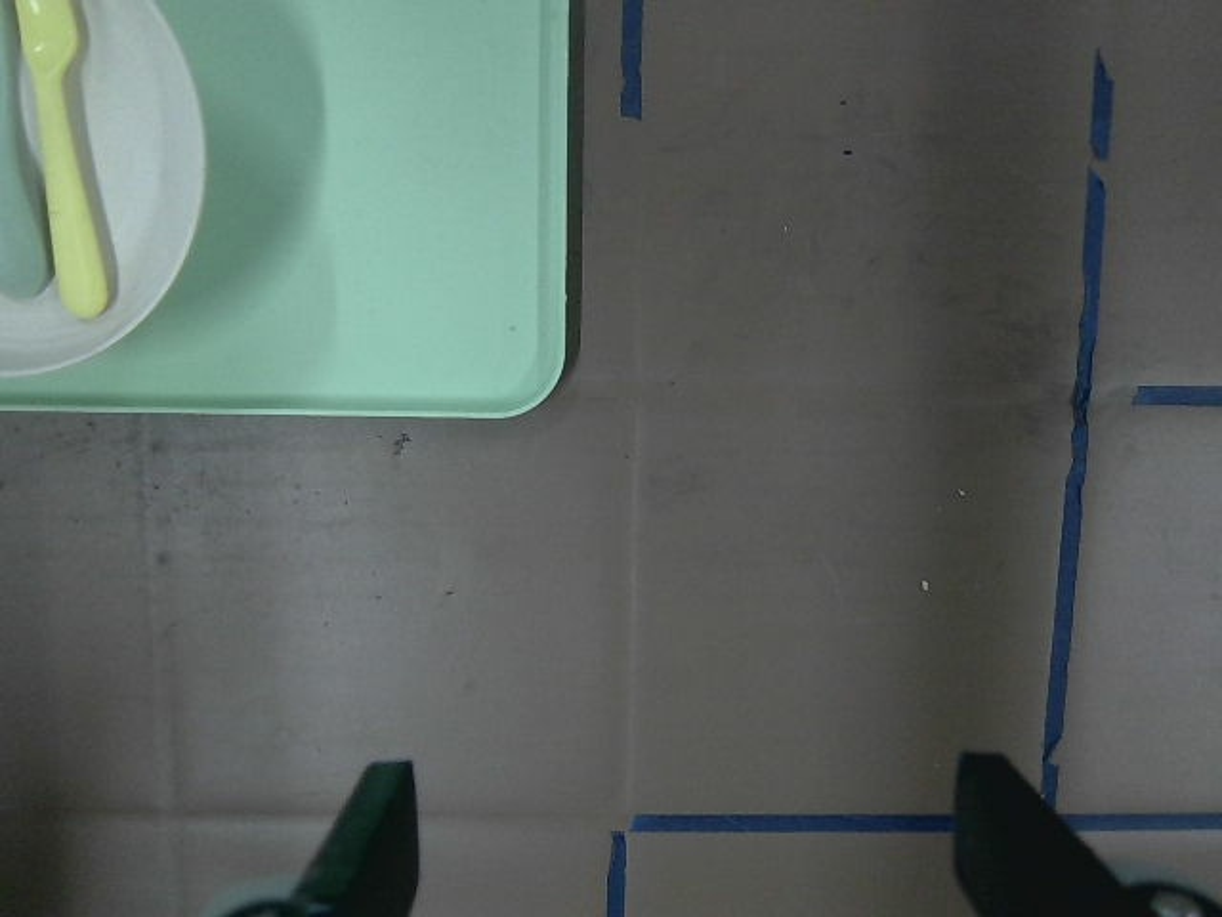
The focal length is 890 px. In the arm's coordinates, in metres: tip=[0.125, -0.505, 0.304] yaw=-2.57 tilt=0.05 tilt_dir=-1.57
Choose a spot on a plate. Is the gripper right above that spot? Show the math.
Plate: pixel (142, 138)
Spot straight below the gripper: (628, 536)
Error right in the image ≈ -0.229 m
Error up in the image ≈ 0.201 m
Image right, in the arm's axes = (cos(yaw), sin(yaw)) = (cos(-2.57), sin(-2.57)) = (-0.841, -0.541)
Image up, in the arm's axes = (-sin(yaw), cos(yaw)) = (0.541, -0.841)
Move = error right × image right + error up × image up = -0.229 × (-0.841, -0.541) + 0.201 × (0.541, -0.841) = (0.301, -0.045) m
New position = tip + move = (0.125, -0.505) + (0.301, -0.045) = (0.426, -0.550) m
Length of the move = √(0.301² + (-0.045)²) = 0.304 m
Lined up (within 0.02 m)? 0.304 ≥ 0.02, so no
